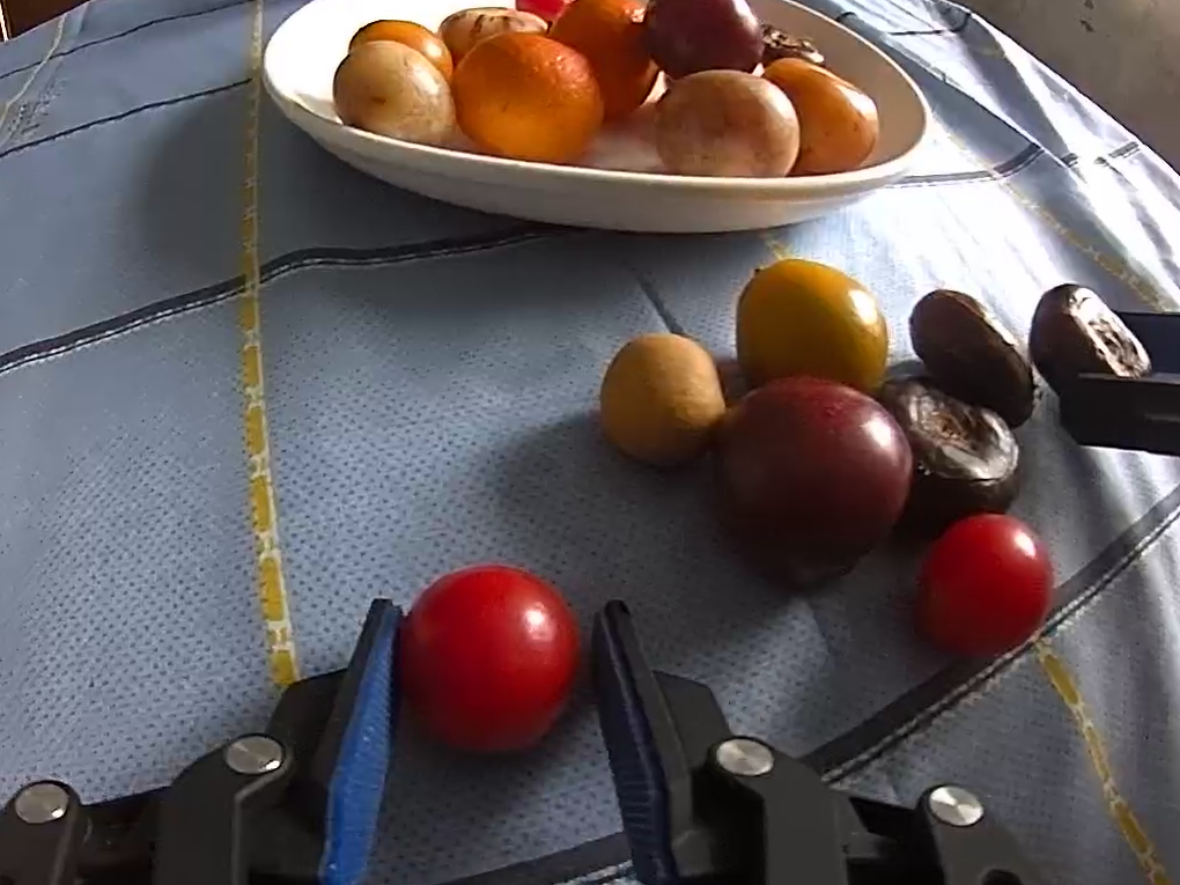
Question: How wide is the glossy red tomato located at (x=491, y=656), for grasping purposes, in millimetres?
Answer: Approximately 29 millimetres.

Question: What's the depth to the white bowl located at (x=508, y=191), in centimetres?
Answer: Close to 17.0 centimetres.

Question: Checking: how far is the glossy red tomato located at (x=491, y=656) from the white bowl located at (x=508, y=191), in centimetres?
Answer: Around 11.6 centimetres, point to point.

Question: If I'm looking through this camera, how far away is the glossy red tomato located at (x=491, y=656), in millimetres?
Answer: The glossy red tomato located at (x=491, y=656) sits about 103 millimetres away.

